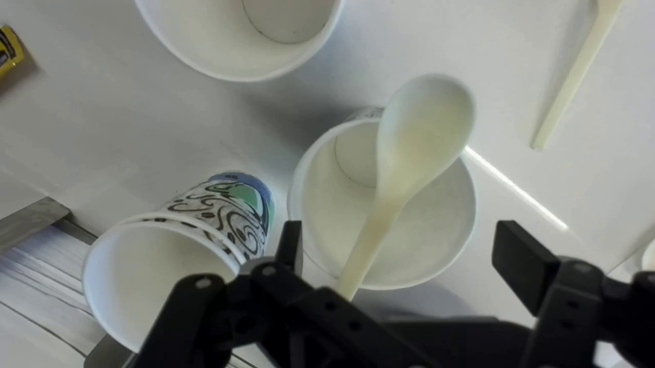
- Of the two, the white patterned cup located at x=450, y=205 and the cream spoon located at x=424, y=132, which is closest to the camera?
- Of the two, the white patterned cup located at x=450, y=205 and the cream spoon located at x=424, y=132, the one nearest the camera is the cream spoon.
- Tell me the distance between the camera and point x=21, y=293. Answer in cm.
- The z-distance from the camera to point x=21, y=293 is 26.1 cm.
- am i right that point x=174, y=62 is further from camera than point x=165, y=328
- yep
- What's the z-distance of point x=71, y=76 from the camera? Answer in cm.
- The camera depth at point x=71, y=76 is 27.9 cm.
